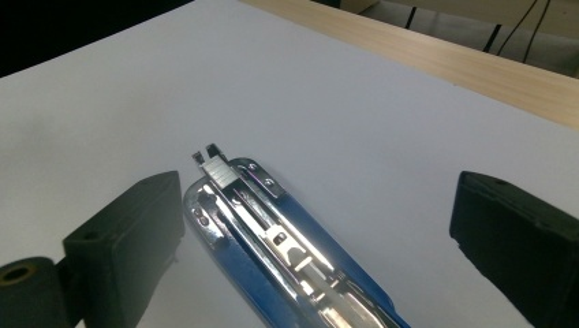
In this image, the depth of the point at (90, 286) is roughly 6 centimeters.
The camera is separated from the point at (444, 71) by 30 centimeters.
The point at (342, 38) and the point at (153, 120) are 24 centimeters apart.
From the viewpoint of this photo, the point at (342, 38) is 36 centimeters away.
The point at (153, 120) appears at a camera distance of 26 centimeters.
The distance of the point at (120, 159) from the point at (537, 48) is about 142 centimeters.
